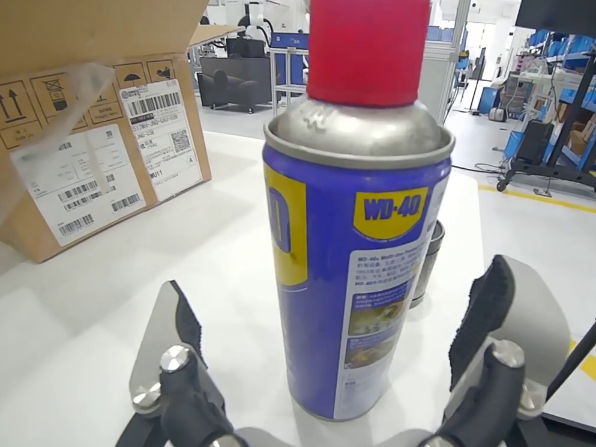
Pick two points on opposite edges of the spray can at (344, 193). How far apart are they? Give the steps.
True size ~ 5.7 cm
Edges: (263, 169), (435, 220)
Size in pixels = sqrt((435 - 263)**2 + (220 - 169)**2) = 179 px
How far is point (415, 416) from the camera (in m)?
0.177
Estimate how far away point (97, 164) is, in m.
0.287
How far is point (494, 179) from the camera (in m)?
2.381
